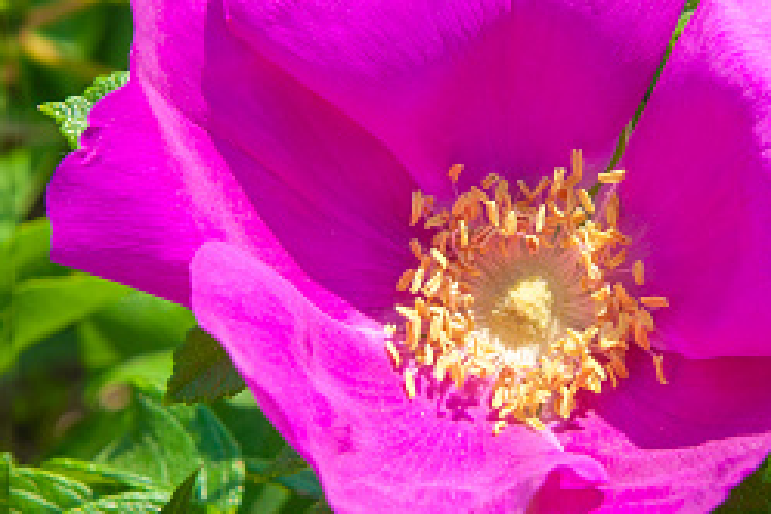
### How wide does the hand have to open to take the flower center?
1.0 in

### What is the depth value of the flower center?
8.8 in

